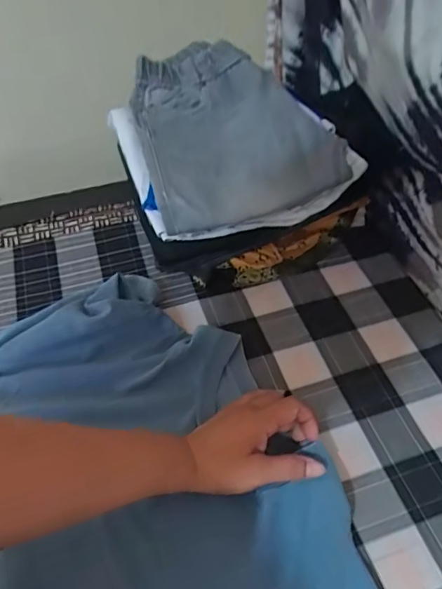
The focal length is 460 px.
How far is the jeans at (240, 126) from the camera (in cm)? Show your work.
Opposite edges: (154, 193), (347, 143)
True size ~ 24.2 cm
Apparent size = sqrt((347 - 154)**2 + (193 - 143)**2) = 199 px
Depth = focal length * true size / apparent size = 460 * 24.2 / 199 = 55.9 cm
